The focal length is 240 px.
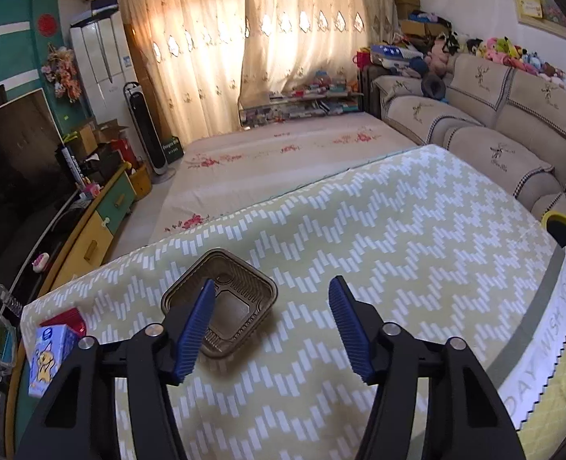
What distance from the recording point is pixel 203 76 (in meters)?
2.00

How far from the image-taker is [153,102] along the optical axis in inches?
75.64

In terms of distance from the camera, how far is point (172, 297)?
0.16 metres

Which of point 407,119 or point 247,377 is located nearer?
point 247,377

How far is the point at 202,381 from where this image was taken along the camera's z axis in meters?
0.14

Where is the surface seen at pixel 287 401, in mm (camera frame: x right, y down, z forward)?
(4, 107, 124)

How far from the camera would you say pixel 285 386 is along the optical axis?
0.13m

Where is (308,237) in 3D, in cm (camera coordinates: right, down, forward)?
(2.3, 0.6, 21.2)

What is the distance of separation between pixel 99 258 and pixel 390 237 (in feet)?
4.77

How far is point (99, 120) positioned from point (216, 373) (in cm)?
232.5

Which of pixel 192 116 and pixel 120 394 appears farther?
pixel 192 116

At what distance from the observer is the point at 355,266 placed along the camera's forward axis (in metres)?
0.19

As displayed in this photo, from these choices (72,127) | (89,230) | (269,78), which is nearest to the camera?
(89,230)

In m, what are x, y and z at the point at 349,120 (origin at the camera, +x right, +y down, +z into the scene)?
(0.607, -0.979, 1.969)

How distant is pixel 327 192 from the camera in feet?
0.77

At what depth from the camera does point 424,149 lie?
0.967ft

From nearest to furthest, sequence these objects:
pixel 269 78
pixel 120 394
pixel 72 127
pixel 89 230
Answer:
pixel 120 394 < pixel 89 230 < pixel 72 127 < pixel 269 78

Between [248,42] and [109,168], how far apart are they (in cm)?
178.6

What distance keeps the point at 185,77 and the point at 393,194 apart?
100.16 inches

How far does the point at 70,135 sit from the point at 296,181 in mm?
1608

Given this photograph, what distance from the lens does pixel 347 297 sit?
0.10 metres

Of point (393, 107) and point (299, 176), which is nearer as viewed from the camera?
point (299, 176)

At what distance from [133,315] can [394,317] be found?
21.0 centimetres
